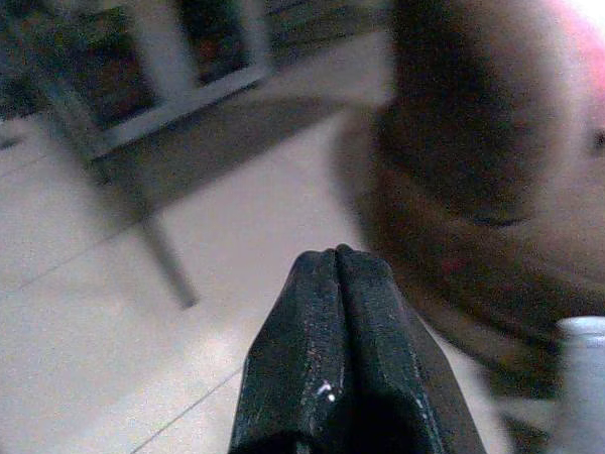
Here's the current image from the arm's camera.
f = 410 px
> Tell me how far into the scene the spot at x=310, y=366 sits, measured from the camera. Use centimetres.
5.8 cm
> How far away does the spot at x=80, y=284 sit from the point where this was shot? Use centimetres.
94.8 cm
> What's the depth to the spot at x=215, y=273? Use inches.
37.1 in
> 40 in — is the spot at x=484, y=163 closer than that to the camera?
yes
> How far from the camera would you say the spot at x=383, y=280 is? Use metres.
0.077 m
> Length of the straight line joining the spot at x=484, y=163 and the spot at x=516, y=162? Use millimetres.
40 mm
